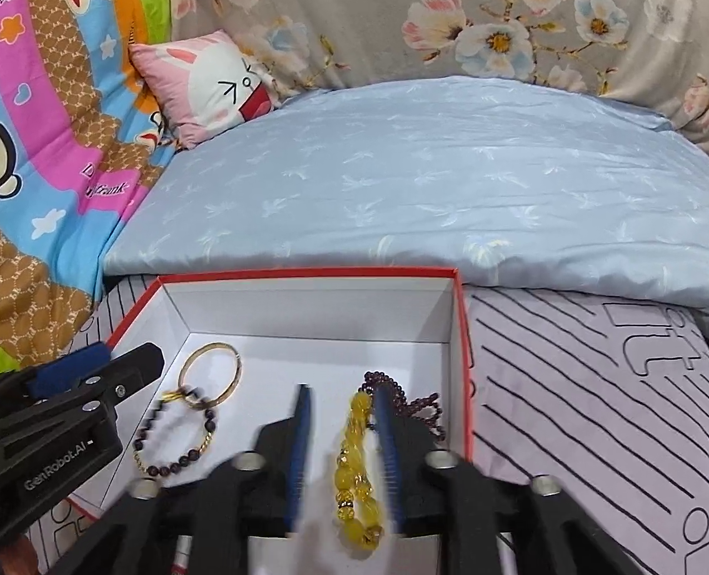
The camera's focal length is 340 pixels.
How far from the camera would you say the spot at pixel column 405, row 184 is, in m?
0.369 m
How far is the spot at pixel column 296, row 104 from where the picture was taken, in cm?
85.7 cm
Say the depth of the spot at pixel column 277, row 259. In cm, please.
29.6 cm
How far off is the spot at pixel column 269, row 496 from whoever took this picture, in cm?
6.6 cm
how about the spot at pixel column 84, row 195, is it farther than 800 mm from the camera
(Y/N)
N
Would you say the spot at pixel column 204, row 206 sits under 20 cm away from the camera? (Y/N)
N
